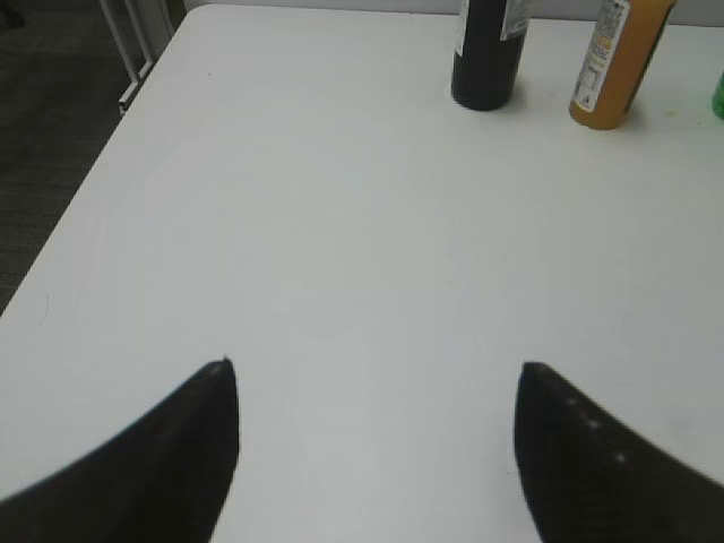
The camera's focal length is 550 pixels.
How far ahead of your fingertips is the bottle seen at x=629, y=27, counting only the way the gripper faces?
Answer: It's 38 centimeters.
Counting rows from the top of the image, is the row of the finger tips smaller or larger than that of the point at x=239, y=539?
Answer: The row number is smaller for the finger tips.
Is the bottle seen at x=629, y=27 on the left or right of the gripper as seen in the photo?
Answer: Right, judging by the image.
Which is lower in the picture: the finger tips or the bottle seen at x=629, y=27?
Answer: In the picture, the finger tips appear lower than the bottle seen at x=629, y=27.
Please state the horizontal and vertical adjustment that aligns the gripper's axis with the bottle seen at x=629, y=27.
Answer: It's 20 centimeters to the right and 8 centimeters up.
